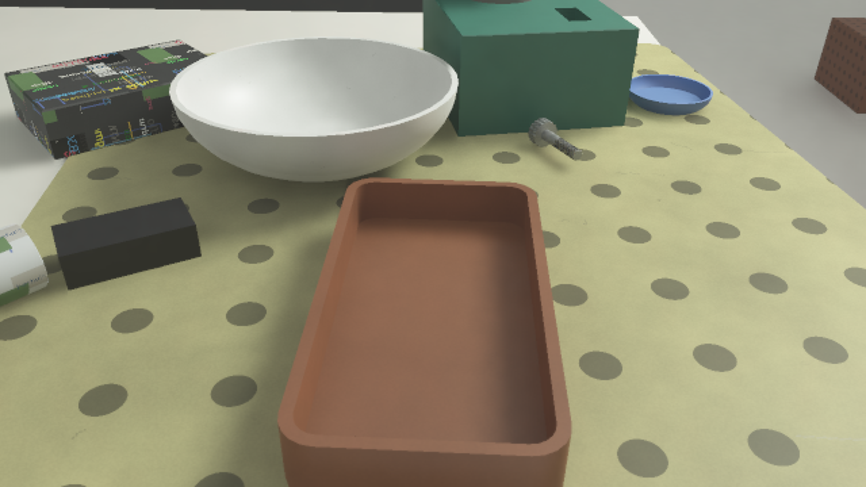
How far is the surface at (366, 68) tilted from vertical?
28°
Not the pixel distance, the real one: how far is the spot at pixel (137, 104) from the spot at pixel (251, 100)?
58 mm
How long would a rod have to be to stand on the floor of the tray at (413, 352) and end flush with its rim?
17 mm
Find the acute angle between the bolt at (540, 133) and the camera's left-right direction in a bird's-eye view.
63°
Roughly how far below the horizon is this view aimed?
32°
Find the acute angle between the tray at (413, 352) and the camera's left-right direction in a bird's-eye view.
87°
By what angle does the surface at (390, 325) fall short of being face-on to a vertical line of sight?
0°
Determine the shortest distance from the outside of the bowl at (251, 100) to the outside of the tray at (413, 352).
12 mm
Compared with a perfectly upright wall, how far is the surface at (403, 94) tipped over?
41°
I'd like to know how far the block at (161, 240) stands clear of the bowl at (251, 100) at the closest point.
28 mm
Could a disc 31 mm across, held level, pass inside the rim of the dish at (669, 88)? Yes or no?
Yes
